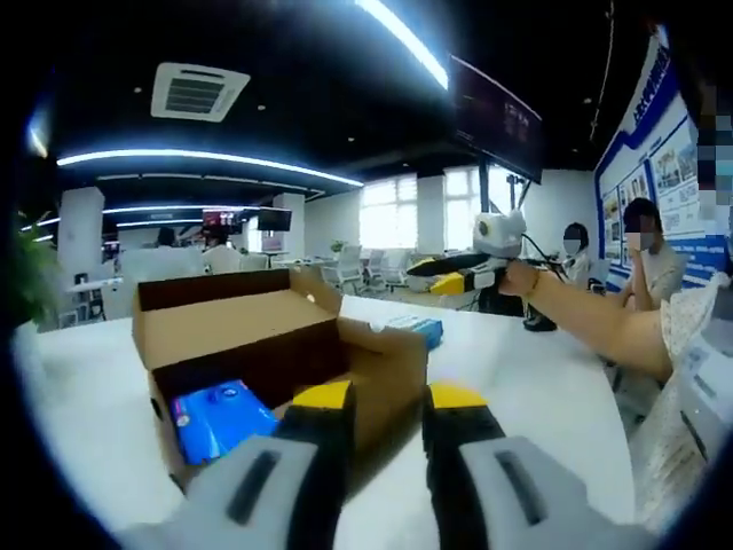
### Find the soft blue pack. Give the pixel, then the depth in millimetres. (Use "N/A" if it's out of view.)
(220, 419), 145 millimetres

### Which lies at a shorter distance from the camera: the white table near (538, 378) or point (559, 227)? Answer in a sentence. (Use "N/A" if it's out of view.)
The closer one is the white table near (538, 378).

